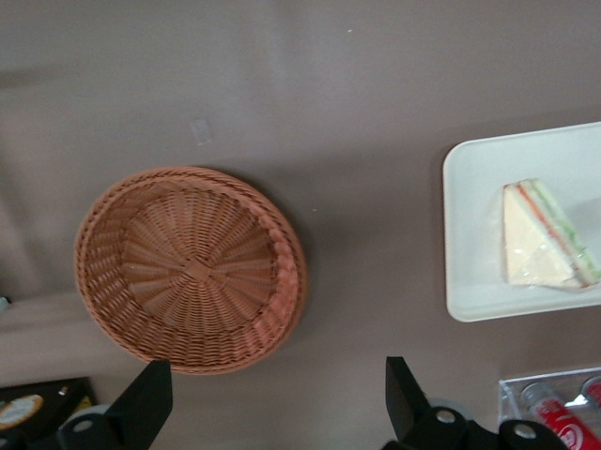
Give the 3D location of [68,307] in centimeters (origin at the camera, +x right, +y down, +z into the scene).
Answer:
(-34.7, 11.5, 53.5)

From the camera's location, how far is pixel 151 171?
41.8cm

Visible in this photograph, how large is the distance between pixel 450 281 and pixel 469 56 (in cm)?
29.5

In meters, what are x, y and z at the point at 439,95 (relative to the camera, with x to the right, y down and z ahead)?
(0.168, -0.167, 0.447)

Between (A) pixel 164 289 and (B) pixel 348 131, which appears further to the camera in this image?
(A) pixel 164 289

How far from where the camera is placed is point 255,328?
518 mm

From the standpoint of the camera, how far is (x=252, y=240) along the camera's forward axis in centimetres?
49.2

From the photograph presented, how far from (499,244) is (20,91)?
0.649 m

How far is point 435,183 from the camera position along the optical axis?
0.481 meters

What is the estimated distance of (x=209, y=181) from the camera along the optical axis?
1.388ft

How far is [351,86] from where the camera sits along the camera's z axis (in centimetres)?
44.4

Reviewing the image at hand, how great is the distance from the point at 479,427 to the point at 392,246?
1.365 ft

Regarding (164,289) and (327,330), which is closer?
(164,289)

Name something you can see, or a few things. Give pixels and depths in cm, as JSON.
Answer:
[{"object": "tray", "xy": [470, 234], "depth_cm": 49.9}, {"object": "sandwich", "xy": [541, 248], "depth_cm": 45.1}, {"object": "basket", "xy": [192, 273], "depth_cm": 51.0}]

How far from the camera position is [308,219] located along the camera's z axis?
49.6 cm

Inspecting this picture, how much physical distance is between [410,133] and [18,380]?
0.697 m

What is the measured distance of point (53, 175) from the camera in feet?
1.557
